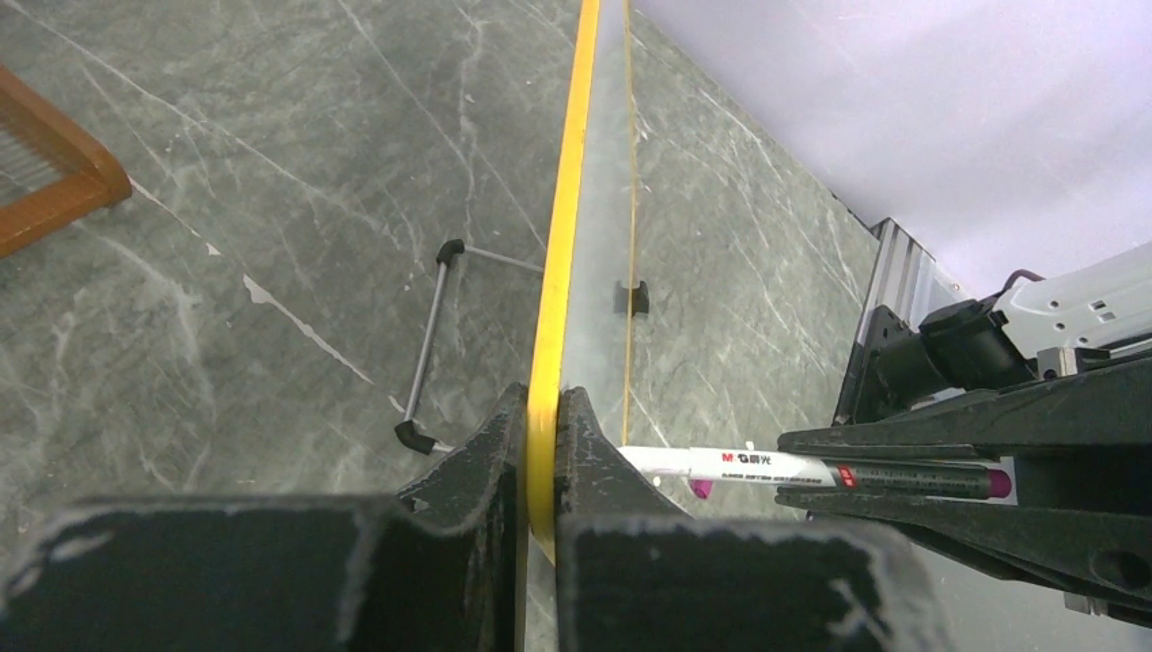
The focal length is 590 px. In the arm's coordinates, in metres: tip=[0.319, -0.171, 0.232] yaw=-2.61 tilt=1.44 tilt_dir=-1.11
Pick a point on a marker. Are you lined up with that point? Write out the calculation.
Marker: pixel (946, 481)
Spot straight below the gripper: (550, 398)
Error right in the image ≈ 0.118 m
Error up in the image ≈ -0.012 m
Image right, in the arm's axes = (cos(yaw), sin(yaw)) = (cos(-2.61), sin(-2.61)) = (-0.862, -0.507)
Image up, in the arm's axes = (-sin(yaw), cos(yaw)) = (0.507, -0.862)
Move = error right * image right + error up * image up = 0.118 * (-0.862, -0.507) + (-0.012) * (0.507, -0.862) = (-0.108, -0.049) m
Target = tip + move = (0.319, -0.171) + (-0.108, -0.049) = (0.211, -0.220) m
Distance to move = sqrt((-0.108)^2 + (-0.049)^2) = 0.119 m
Lined up (within 0.02 m)? 0.119 >= 0.02, so no
